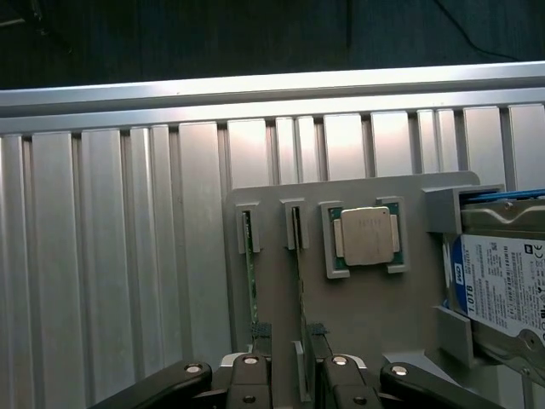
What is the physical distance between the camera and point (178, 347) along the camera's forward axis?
266mm

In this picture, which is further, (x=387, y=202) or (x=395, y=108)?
(x=395, y=108)

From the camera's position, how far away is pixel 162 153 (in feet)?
0.894

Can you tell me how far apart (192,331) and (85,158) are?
0.538 feet

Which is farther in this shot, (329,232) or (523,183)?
(523,183)

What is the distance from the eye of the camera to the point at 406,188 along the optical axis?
0.271m

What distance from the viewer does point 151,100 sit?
27.5cm

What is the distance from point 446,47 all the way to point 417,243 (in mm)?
1199

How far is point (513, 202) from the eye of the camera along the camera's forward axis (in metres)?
0.188

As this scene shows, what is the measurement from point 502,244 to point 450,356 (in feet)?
0.395

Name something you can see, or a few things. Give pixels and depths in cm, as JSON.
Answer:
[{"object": "ram", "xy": [251, 282], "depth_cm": 24.4}, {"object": "holder", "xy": [375, 333], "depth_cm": 26.5}, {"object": "table", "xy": [103, 256], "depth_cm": 26.8}]

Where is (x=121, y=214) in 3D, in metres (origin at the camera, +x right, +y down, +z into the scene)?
(-0.121, 0.005, 0.269)

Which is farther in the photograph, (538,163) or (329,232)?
(538,163)

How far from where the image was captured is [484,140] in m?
0.281

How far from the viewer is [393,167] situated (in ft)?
0.910

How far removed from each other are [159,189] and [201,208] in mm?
37

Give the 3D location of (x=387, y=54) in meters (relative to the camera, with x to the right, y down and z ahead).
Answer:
(0.406, -0.539, 1.163)

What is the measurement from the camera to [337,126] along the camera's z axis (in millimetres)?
278
